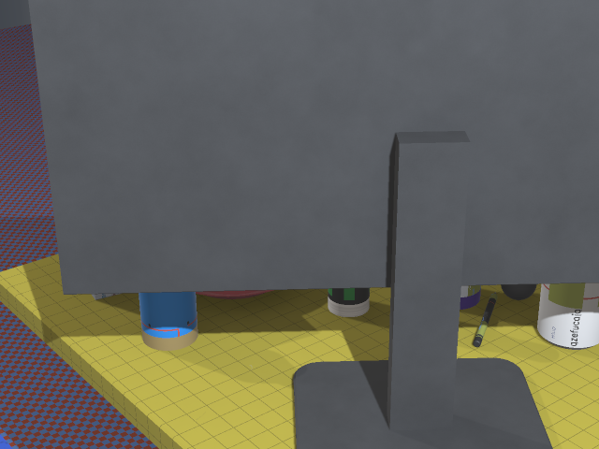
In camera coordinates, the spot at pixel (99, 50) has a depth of 81.3 centimetres.
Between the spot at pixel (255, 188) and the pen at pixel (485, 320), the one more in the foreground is the spot at pixel (255, 188).
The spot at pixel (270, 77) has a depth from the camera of 82.6 centimetres.
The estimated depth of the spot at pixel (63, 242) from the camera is 88.2 centimetres.
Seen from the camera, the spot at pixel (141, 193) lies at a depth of 86.5 centimetres.
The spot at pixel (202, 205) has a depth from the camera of 87.1 centimetres.
